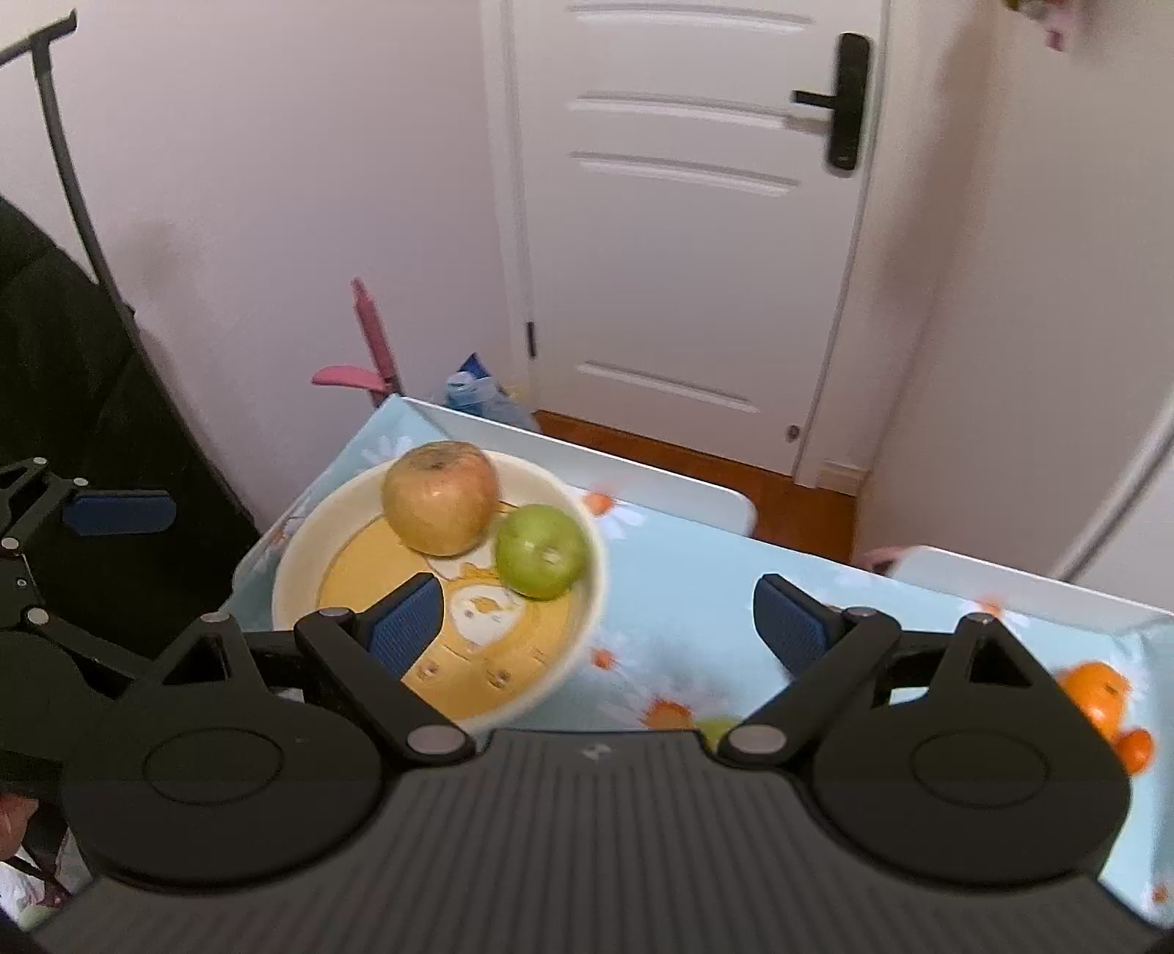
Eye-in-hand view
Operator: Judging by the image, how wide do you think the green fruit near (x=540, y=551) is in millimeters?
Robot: Approx. 51 millimetres.
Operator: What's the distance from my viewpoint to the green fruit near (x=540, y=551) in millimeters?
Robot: Approx. 291 millimetres.
